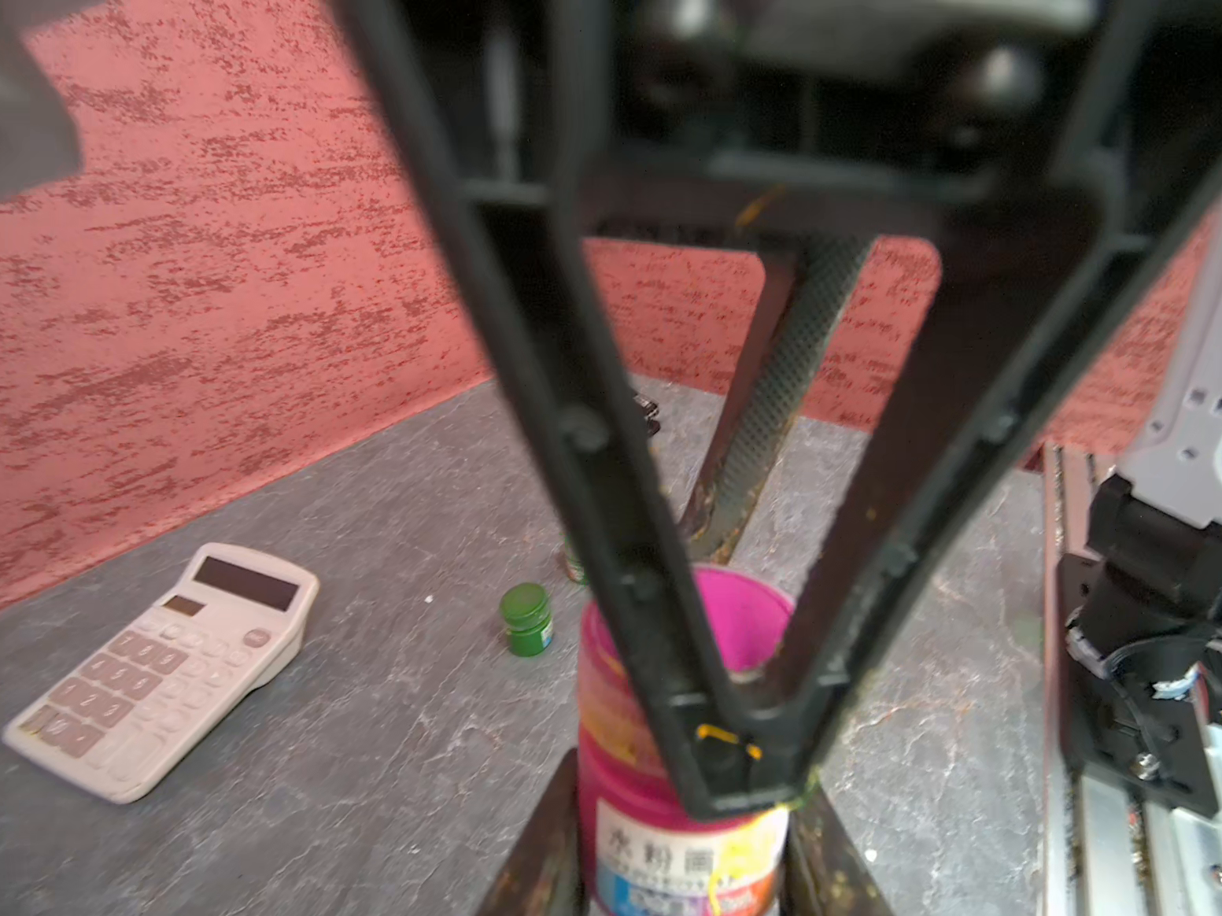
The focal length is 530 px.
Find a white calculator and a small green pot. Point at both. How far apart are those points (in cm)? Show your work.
White calculator: pixel (166, 670), depth ≈ 34.3 cm
Small green pot: pixel (526, 616), depth ≈ 36.5 cm
Offset in the image plane ≈ 22.9 cm
Depth offset = 36.5 − 34.3 = 2.2 cm
Straight-line distance = √(offset in the image plane² + depth offset²) = √(22.9² + 2.2²) = 23.0 cm
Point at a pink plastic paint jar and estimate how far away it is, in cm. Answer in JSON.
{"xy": [689, 858], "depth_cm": 6.5}
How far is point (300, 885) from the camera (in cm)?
26.6
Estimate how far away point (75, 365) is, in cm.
44.2
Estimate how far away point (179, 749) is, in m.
0.310
